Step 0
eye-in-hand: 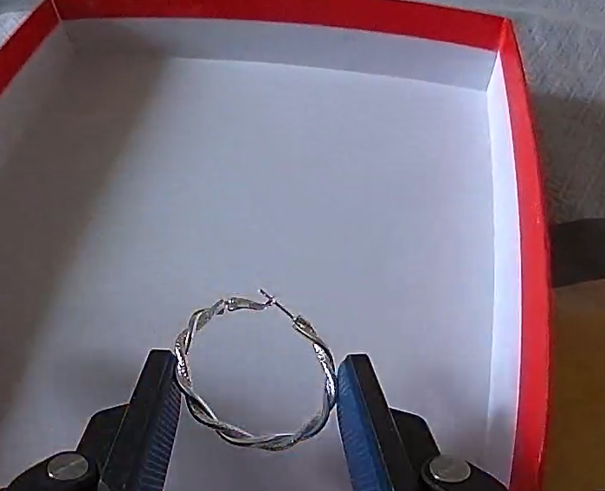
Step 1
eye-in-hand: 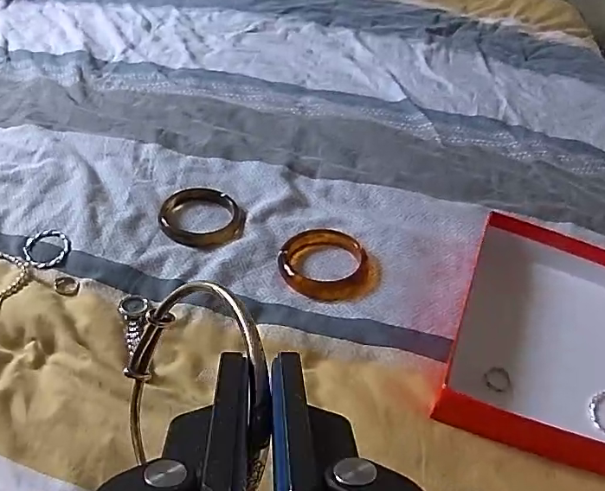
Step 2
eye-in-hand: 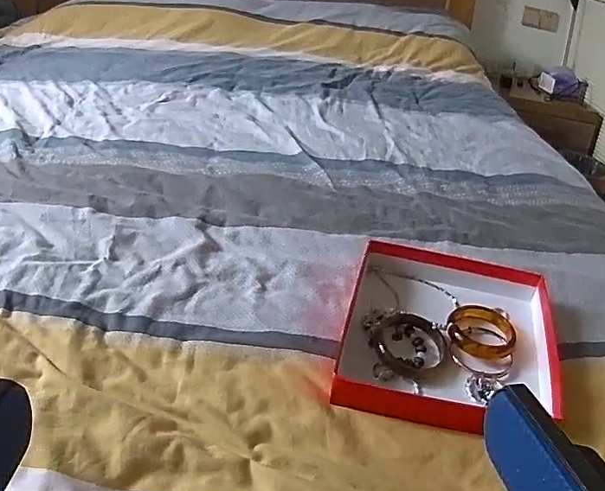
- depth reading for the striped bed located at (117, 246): 0.593 metres
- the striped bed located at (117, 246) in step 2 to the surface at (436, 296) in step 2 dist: 0.366 metres
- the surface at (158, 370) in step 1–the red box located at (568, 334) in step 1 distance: 0.328 metres
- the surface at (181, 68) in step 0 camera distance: 0.228 metres
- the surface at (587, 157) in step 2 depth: 1.795 metres
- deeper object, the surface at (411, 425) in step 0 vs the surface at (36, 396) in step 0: the surface at (36, 396) in step 0
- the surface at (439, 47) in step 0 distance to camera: 0.200 metres
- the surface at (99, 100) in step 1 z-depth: 0.648 metres
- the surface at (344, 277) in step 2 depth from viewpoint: 0.585 metres
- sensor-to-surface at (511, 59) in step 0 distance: 0.175 metres
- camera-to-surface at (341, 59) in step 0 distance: 0.216 metres
